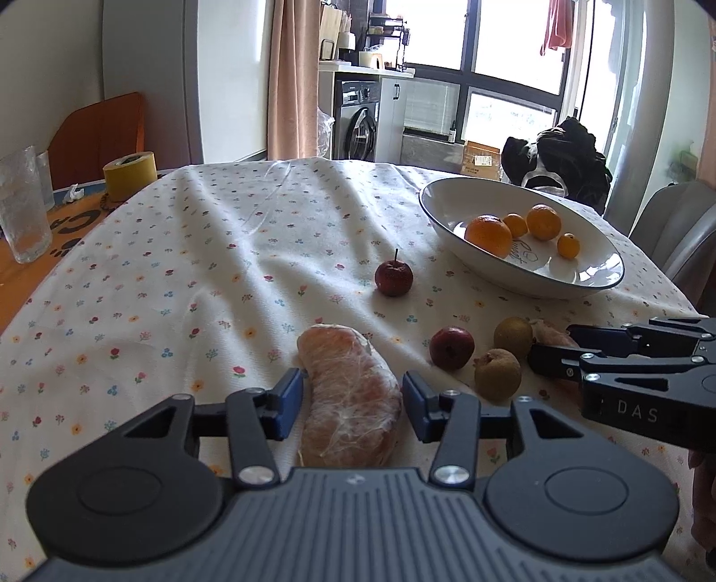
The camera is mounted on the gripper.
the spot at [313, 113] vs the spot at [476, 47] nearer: The spot at [313, 113].
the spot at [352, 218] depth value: 31.0 centimeters.
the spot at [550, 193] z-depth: 100.8 centimeters.
